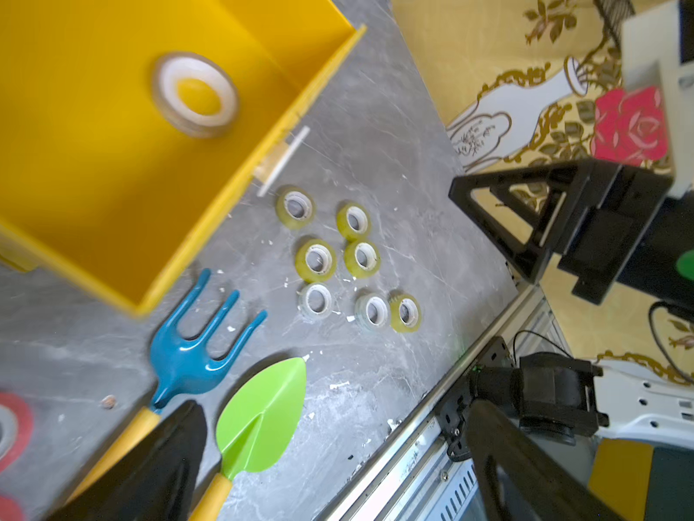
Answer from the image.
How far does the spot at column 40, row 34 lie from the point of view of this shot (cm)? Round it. 13 centimeters.
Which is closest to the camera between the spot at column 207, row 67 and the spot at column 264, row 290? The spot at column 207, row 67.
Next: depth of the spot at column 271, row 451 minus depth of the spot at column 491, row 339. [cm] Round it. -24 centimeters.
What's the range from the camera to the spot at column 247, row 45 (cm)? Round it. 20 centimeters.
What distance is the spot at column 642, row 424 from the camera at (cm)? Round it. 31 centimeters.
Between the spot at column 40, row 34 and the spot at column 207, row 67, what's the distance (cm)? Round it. 7 centimeters.
